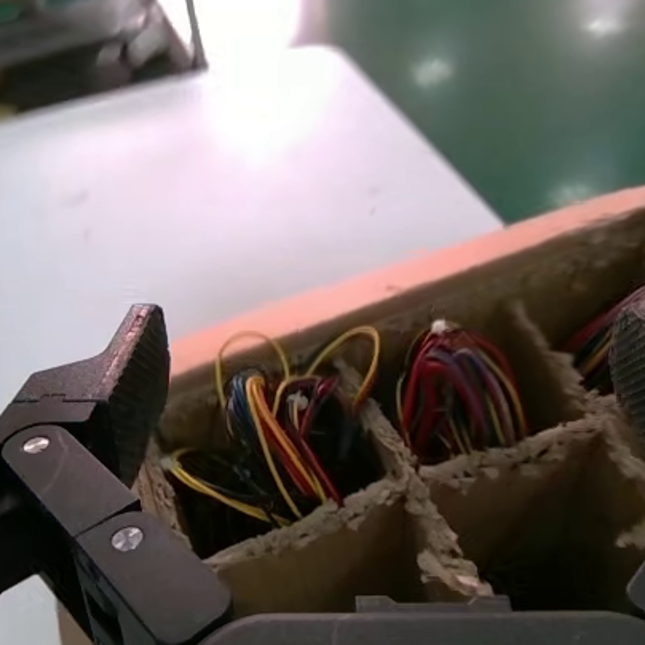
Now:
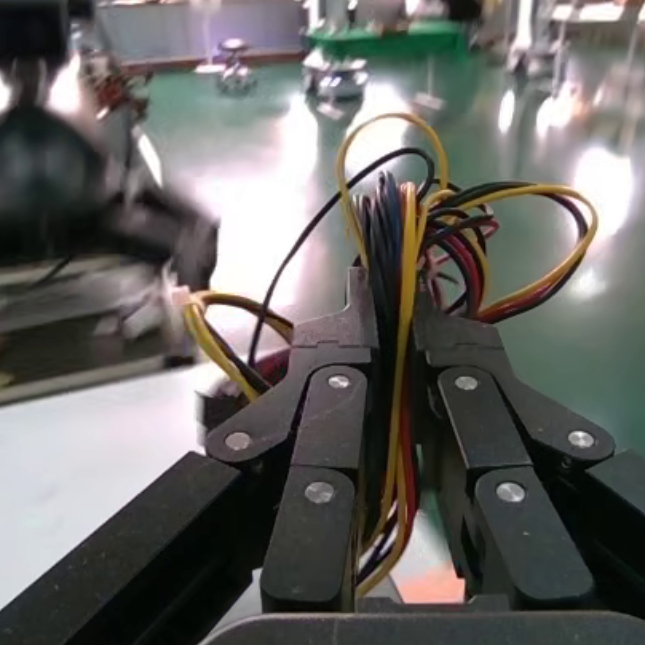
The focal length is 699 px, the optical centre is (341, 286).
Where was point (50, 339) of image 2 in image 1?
[50, 68]
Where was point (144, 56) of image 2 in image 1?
out of view
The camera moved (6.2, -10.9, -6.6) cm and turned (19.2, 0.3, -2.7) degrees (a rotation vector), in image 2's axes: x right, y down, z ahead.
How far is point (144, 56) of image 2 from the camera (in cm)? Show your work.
Same point in image 1: out of view, so can't triangulate
Depth by eye: about 611.5 cm
